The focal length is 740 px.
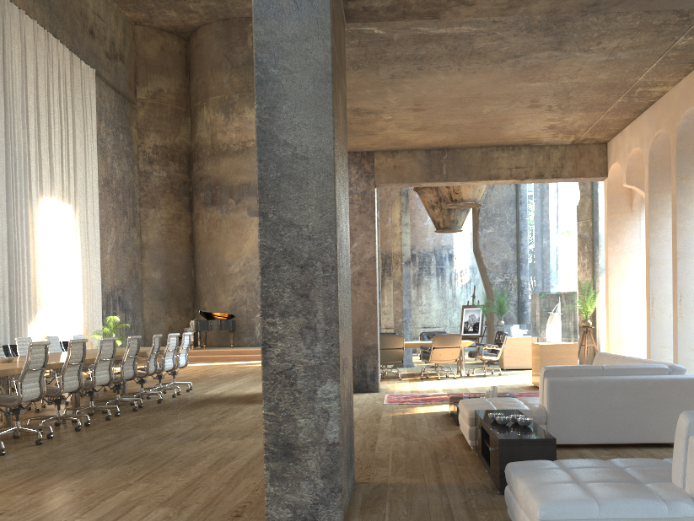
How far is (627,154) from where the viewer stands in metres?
10.7

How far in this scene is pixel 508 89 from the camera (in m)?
9.00

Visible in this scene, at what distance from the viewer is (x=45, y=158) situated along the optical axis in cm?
1916

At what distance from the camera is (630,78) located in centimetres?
867

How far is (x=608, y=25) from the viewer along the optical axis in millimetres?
7122

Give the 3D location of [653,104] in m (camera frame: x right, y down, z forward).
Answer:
(3.93, -1.99, 9.68)

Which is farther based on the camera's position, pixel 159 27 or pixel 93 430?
pixel 159 27

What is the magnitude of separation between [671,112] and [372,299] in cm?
507

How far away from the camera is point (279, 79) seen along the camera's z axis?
14.1ft

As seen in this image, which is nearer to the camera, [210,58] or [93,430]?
[93,430]

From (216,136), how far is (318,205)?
2290 cm

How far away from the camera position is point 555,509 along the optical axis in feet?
10.1

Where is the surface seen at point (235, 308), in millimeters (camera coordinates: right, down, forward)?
(-3840, 1684, 25628)

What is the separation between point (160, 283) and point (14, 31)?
34.2 ft

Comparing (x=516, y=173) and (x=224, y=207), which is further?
(x=224, y=207)

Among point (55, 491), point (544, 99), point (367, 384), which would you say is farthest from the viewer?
point (367, 384)

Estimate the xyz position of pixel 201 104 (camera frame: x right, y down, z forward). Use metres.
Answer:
(-5.08, -5.44, 26.89)

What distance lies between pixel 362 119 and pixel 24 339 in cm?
590

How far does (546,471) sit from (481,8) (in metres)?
3.18

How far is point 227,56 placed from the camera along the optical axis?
26.4m

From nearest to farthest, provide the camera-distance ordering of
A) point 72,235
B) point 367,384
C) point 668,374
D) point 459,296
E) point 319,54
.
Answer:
point 319,54
point 668,374
point 367,384
point 72,235
point 459,296

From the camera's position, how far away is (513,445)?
4.69 metres

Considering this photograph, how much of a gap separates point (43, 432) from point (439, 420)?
4.41 metres
